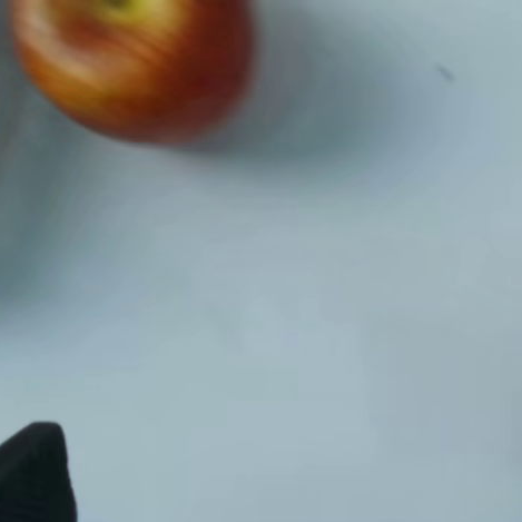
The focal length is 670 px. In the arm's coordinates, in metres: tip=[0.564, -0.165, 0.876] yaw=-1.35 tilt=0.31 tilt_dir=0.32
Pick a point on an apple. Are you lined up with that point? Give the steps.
Apple: pixel (133, 61)
Going straight down, the gripper lands at: (318, 314)
Offset right in the picture ≈ -0.055 m
Offset up in the picture ≈ 0.086 m
Picture right, in the arm's axes = (cos(yaw), sin(yaw)) = (cos(-1.35), sin(-1.35)) = (0.219, -0.976)
Picture up, in the arm's axes = (-sin(yaw), cos(yaw)) = (0.976, 0.219)
Move = offset right × picture right + offset up × picture up = -0.055 × (0.219, -0.976) + 0.086 × (0.976, 0.219) = (0.072, 0.073) m
Goal = tip + move = (0.564, -0.165) + (0.072, 0.073) = (0.636, -0.092) m
Distance to move = √(0.072² + 0.073²) = 0.103 m
Lined up (within 0.02 m)? 0.103 ≥ 0.02, so no
